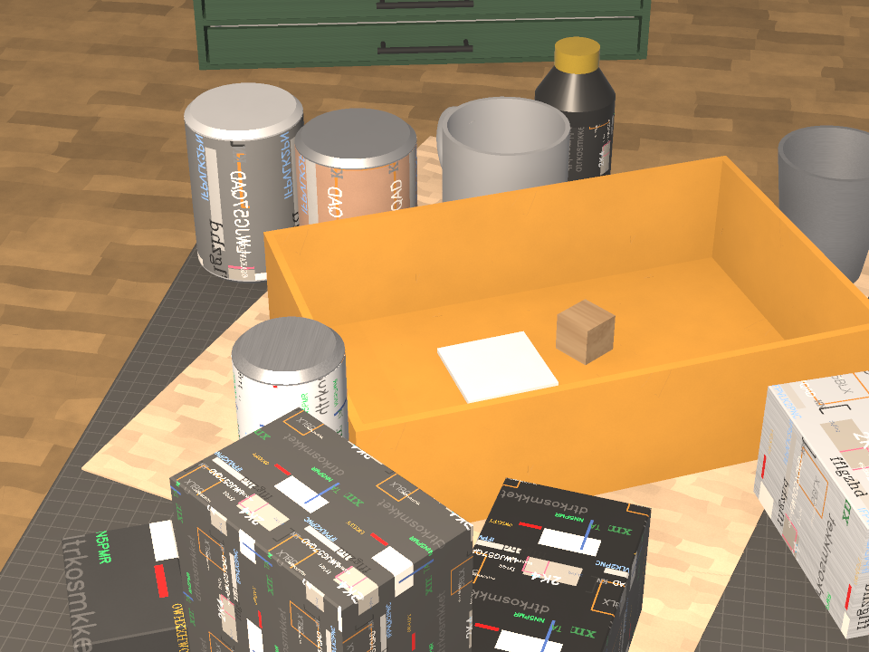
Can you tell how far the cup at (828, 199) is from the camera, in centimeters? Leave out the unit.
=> 99.4
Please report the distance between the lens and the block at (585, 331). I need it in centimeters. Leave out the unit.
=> 95.5
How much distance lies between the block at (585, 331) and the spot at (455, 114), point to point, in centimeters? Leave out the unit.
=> 18.6
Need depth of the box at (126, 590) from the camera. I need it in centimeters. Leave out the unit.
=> 76.0
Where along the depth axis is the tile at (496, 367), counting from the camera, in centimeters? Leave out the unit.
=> 96.1
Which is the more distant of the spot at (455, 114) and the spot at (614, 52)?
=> spot at (614, 52)
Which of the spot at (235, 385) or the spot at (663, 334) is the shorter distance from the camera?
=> spot at (235, 385)
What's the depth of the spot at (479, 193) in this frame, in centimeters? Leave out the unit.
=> 102.0
